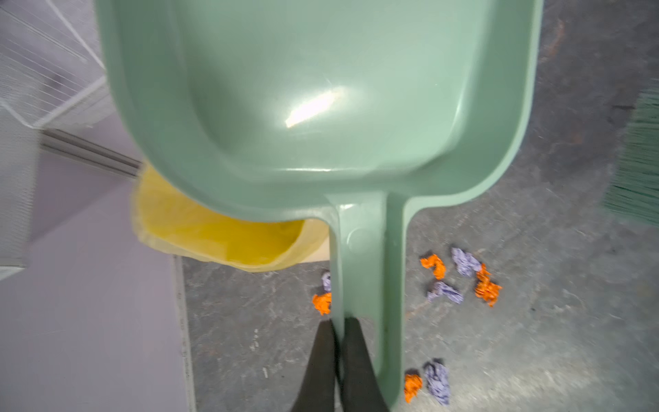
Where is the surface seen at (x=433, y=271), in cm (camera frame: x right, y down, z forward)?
(16.7, 10.7, 38.8)

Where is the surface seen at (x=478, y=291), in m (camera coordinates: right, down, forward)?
(0.225, 0.129, 0.360)

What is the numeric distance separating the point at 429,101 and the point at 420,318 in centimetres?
35.9

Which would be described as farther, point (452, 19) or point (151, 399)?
point (151, 399)

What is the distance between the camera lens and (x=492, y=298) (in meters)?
0.350

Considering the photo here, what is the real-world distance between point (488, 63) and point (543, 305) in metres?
0.386

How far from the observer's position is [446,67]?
4.32 inches

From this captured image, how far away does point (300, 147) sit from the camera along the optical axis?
4.04 inches

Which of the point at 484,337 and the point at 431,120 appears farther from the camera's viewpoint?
the point at 484,337

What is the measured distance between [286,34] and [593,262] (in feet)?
1.577

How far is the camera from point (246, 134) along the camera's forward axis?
0.095 m

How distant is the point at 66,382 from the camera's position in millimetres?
367

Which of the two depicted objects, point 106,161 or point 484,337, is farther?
point 106,161

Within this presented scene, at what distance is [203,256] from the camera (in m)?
0.202

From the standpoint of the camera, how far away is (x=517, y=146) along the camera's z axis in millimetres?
95

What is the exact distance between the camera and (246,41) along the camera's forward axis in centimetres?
8.8

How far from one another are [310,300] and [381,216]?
389 millimetres
